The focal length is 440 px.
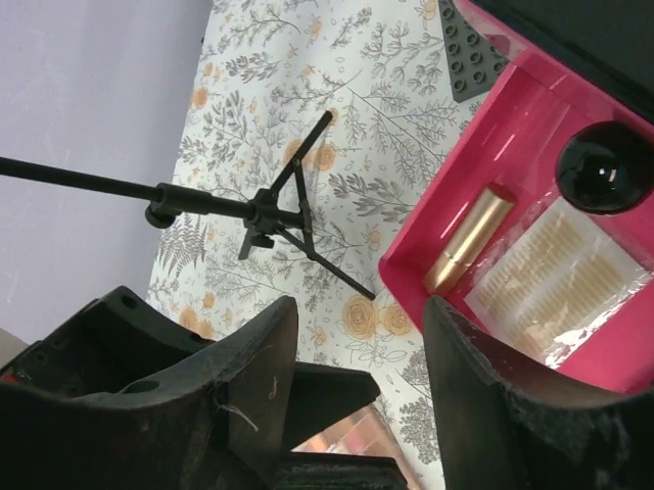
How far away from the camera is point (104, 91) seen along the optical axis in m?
0.59

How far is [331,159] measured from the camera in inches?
17.00

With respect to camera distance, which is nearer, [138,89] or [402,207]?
[402,207]

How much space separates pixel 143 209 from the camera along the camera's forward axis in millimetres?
660

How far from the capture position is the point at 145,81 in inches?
24.45

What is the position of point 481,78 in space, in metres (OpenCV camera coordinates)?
(0.115, -0.124, 0.319)

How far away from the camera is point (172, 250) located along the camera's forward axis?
0.62m

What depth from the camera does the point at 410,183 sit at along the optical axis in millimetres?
367

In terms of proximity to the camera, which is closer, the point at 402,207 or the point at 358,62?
the point at 402,207

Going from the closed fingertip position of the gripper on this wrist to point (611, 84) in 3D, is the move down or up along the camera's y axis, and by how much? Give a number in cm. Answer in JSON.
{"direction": "up", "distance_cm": 6.2}

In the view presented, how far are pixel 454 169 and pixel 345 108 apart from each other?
0.705 feet

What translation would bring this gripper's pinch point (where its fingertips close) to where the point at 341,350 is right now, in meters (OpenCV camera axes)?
(0.003, 0.076, 0.251)

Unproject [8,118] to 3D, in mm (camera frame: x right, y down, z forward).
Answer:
(-363, -145, 534)

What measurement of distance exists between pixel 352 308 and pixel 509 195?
0.641 feet

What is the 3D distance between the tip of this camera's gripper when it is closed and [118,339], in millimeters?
100

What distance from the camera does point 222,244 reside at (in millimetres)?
540

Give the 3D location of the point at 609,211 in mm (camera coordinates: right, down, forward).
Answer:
(92, -11, 136)

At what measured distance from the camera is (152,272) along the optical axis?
0.66m

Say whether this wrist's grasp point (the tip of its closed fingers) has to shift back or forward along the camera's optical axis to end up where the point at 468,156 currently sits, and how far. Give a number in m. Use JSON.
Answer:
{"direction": "forward", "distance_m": 0.086}

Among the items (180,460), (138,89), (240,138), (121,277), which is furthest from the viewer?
(121,277)

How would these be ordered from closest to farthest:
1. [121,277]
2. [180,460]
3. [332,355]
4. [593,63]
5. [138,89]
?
[180,460]
[593,63]
[332,355]
[138,89]
[121,277]

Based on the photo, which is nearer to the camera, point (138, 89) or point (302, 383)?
point (302, 383)

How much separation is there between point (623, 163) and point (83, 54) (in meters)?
0.62

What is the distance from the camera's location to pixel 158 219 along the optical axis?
1.114 feet

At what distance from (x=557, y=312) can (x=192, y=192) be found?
10.36 inches

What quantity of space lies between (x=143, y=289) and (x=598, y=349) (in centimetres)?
61.1

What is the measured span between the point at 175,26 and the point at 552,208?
1.945 ft
